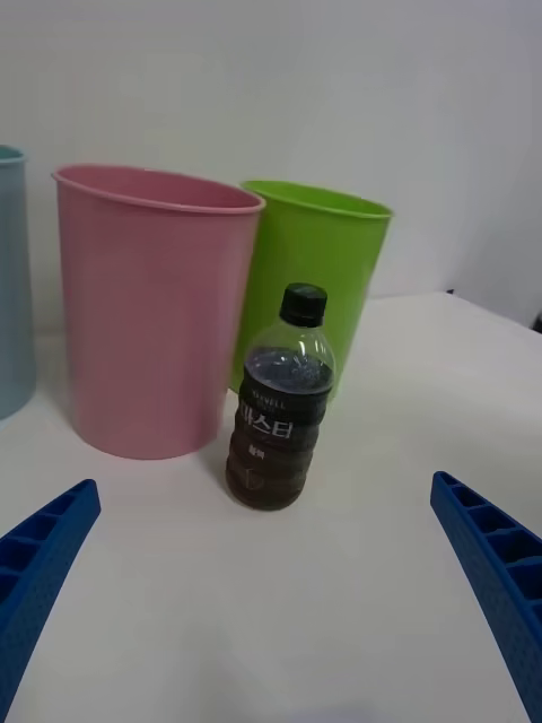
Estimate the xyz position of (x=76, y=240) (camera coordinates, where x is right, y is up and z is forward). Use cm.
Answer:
(-13.6, 8.7, 31.0)

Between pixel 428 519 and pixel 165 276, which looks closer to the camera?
pixel 165 276

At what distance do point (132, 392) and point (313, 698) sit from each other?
239 millimetres

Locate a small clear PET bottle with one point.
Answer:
(279,401)

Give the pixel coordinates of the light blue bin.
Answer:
(10, 284)

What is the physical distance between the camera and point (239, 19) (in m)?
0.508

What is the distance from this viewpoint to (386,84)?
26.04 inches

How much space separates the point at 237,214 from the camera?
313mm

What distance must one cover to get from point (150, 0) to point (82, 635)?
0.568 m

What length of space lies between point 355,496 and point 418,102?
648 mm

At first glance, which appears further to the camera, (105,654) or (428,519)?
(428,519)

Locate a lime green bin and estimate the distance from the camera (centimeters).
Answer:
[318, 249], 41.3 centimeters

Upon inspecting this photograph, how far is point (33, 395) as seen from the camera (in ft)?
1.442

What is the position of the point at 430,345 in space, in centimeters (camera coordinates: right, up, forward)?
(27.4, 3.2, 75.2)

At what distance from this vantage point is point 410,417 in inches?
21.12

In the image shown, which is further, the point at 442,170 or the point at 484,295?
the point at 484,295

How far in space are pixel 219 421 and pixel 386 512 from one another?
6.97 inches

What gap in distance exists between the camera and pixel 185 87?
0.512m

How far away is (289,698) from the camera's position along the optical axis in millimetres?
238

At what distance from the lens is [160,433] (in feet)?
1.255

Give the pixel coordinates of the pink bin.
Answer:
[148,306]
